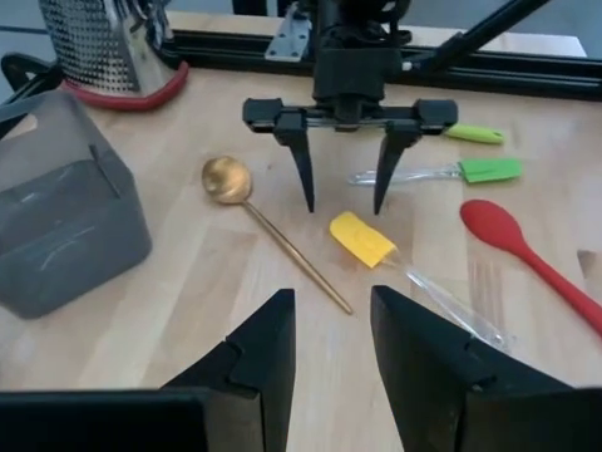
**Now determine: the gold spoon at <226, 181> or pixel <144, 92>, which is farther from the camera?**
pixel <144, 92>

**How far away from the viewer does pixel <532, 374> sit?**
about 6.2 centimetres

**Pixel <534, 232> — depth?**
about 36.8 centimetres

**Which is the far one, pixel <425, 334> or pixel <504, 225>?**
pixel <504, 225>

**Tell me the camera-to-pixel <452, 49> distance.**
about 49.7 centimetres

